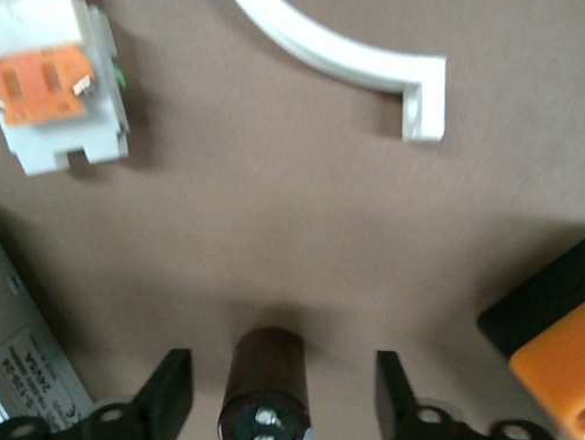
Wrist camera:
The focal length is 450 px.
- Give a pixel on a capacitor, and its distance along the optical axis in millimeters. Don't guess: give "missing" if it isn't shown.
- column 267, row 399, 134 millimeters
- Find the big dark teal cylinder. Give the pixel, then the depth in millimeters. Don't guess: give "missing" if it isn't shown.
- missing
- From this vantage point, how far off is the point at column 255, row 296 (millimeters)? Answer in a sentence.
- From the look of it, the point at column 255, row 296 is 176 millimeters from the camera.
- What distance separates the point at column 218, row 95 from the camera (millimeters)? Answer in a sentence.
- The scene depth at the point at column 218, row 95 is 160 millimeters.
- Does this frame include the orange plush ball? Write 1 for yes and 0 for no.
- 0
